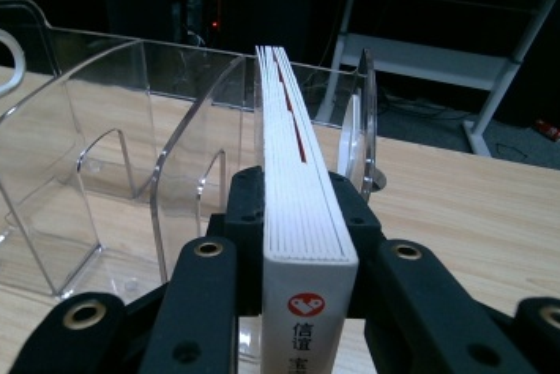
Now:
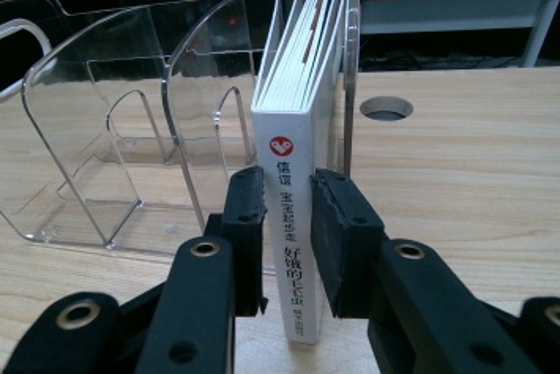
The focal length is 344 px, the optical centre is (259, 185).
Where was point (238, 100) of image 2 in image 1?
[222, 162]
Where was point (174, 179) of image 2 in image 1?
[140, 220]
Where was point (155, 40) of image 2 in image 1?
[143, 73]
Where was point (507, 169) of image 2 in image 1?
[464, 268]
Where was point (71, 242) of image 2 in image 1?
[14, 283]
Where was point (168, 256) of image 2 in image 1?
hidden
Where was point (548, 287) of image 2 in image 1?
out of view
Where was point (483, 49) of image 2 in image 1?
[446, 100]
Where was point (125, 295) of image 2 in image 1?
hidden
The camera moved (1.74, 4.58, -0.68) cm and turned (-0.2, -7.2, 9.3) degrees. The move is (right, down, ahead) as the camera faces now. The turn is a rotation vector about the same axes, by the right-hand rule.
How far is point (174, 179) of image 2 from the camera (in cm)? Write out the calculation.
Same point in image 1: (140, 220)
Lens distortion: small
Corrected for the turn = (140, 220) rotated by (0.2, 7.2, -9.3) degrees = (193, 232)
Shift in y = 232 − 179 = 53 px
Pixels from centre = 232 − 185 = 47 px
Depth = (focal length × move down − pixels from centre × move ahead) / shift = (344 × 4.58 − 47 × (-0.68)) / 53 = (1575.52 − (-31.96)) / 53 = 1607.48 / 53 = 30.3 cm
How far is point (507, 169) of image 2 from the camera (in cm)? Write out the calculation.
Same point in image 1: (464, 268)
Lens distortion: small
Corrected for the turn = (464, 268) rotated by (0.2, 7.2, -9.3) degrees = (539, 233)
Shift in y = 233 − 169 = 64 px
Pixels from centre = 233 − 185 = 48 px
Depth = (focal length × move down − pixels from centre × move ahead) / shift = (344 × 4.58 − 48 × (-0.68)) / 64 = (1575.52 − (-32.64)) / 64 = 1608.16 / 64 = 25.1 cm
